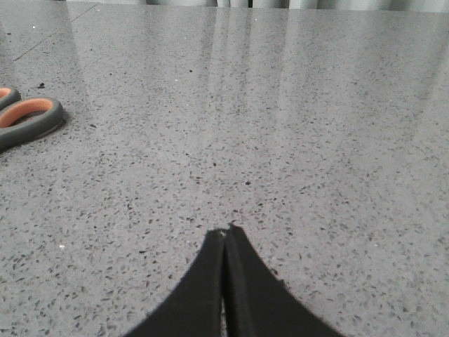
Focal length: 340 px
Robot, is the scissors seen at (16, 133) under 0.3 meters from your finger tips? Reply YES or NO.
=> YES
